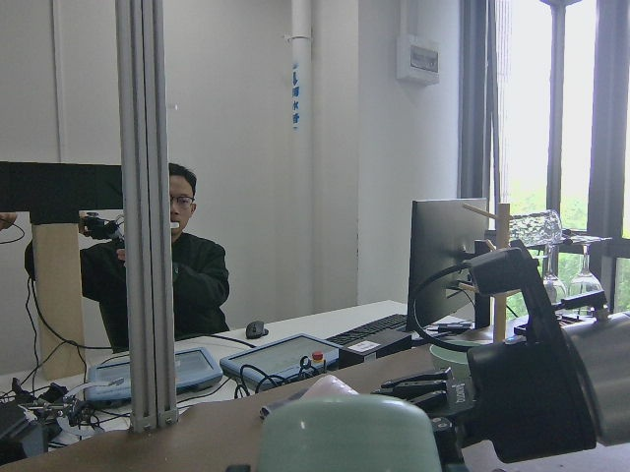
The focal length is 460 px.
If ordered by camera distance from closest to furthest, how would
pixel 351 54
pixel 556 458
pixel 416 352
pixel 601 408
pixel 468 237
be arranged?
pixel 601 408, pixel 556 458, pixel 416 352, pixel 468 237, pixel 351 54

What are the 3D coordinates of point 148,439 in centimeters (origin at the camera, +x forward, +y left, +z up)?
(67.5, 24.7, -29.7)

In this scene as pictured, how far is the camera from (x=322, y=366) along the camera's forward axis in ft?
3.799

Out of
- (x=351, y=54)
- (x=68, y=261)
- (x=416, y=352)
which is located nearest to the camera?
(x=416, y=352)

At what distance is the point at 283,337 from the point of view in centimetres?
148.3

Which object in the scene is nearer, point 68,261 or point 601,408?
point 601,408

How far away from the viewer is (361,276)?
8.556 ft

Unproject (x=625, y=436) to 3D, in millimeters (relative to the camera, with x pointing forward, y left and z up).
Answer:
(280, -191, -122)

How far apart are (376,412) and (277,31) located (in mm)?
3062

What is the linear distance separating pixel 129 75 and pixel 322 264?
215.2 centimetres

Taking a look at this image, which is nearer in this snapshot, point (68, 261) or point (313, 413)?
point (313, 413)

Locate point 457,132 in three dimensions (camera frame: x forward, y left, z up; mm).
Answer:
(3095, -957, 720)

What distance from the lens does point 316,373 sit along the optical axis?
1.105 m

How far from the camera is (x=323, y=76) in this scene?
266.7cm

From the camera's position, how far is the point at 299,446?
0.136m

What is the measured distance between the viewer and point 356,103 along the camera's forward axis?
2.507m

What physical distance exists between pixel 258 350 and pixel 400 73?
199.6 cm

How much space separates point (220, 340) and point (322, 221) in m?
1.405

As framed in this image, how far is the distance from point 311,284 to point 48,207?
1862 mm

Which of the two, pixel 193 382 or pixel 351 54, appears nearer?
pixel 193 382

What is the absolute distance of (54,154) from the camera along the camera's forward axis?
2283mm

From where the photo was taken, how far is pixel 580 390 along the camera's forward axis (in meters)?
0.291

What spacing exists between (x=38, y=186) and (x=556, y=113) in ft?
4.664
